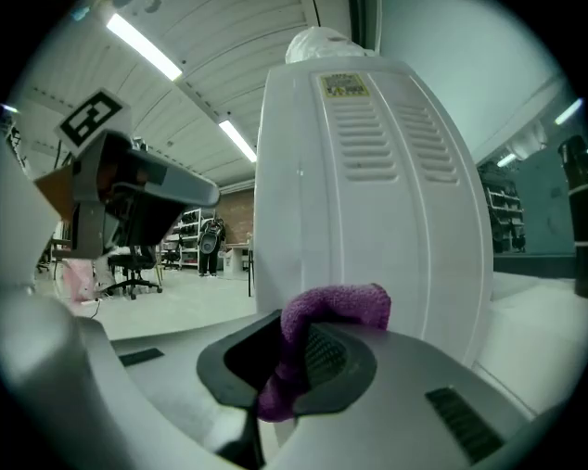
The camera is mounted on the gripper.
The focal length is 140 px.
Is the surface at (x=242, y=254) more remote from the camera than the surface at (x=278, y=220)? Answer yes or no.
Yes.
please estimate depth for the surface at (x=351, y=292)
About 0.3 feet.
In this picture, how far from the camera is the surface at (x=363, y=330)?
About 0.2 feet.
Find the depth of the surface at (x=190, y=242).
About 12.3 feet.
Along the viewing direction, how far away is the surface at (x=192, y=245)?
About 12.2 feet.
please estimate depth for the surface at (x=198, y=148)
About 8.2 feet.
